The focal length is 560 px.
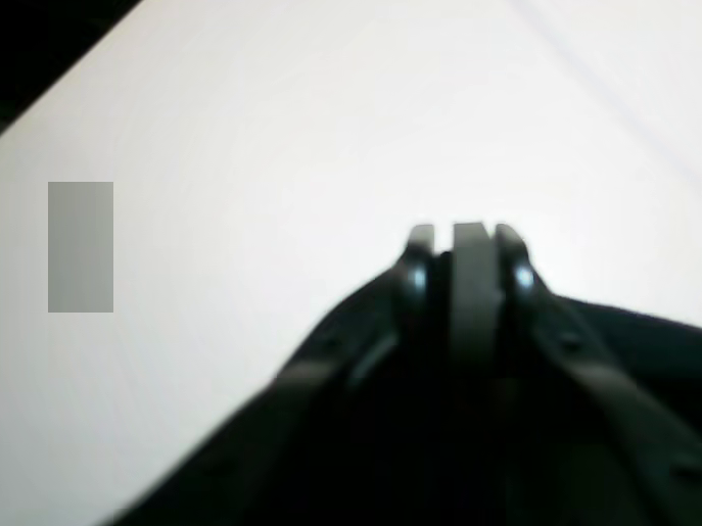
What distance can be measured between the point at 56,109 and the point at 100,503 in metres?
0.231

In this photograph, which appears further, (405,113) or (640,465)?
(405,113)

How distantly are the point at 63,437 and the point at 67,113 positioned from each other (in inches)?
7.61

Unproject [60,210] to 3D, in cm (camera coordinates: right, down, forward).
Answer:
(-14.6, -2.6, 31.7)

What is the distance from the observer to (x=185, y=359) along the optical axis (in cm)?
26.4

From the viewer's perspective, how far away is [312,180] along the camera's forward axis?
0.312 m

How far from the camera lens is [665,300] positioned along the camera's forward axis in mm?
247

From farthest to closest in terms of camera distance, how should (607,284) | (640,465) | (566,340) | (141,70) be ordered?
(141,70) → (607,284) → (566,340) → (640,465)

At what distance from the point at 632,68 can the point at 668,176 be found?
82mm

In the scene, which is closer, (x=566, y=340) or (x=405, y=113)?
(x=566, y=340)

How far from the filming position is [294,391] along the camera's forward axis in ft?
0.253

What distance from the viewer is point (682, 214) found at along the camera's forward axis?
0.880ft

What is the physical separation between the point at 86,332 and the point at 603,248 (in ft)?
0.819

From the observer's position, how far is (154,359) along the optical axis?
0.266m

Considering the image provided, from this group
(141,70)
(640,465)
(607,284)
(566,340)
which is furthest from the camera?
(141,70)

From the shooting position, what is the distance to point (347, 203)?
30.1 centimetres

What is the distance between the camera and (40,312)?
0.286 meters

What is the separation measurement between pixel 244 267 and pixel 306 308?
0.040 meters

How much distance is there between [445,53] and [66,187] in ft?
0.748

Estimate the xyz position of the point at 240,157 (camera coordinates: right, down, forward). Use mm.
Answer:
(-58, -57, 325)

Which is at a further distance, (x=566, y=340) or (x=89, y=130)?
(x=89, y=130)

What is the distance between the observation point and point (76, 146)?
34.1 cm

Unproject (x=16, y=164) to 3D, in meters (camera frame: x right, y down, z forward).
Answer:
(-0.176, -0.052, 0.338)
